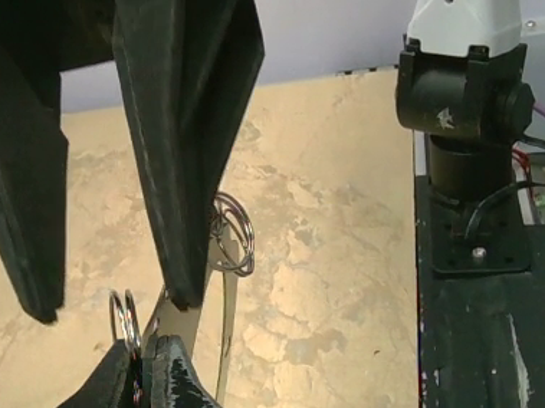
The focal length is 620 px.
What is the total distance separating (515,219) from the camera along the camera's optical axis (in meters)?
0.524

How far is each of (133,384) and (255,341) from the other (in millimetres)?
384

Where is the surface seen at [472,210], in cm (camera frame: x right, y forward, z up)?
(15.7, 52.3, -0.6)

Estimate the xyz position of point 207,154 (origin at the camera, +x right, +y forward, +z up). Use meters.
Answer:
(-0.015, 0.144, 0.011)

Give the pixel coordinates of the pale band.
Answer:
(225, 326)

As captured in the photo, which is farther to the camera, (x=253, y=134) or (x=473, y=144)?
(x=253, y=134)

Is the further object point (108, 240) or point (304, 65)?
point (304, 65)

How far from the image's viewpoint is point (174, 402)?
0.330ft

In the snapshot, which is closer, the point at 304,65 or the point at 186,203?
the point at 186,203

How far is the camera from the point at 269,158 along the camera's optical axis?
67.7cm

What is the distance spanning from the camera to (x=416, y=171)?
61.2 centimetres

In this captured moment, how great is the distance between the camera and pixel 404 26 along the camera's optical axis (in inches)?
31.01

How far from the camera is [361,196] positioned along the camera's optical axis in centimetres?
60.1

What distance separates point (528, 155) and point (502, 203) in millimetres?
78

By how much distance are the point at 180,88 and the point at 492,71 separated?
0.359 m

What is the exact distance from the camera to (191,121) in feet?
0.433

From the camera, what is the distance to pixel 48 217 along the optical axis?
143 millimetres

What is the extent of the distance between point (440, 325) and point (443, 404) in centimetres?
6.6

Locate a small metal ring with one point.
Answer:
(122, 319)
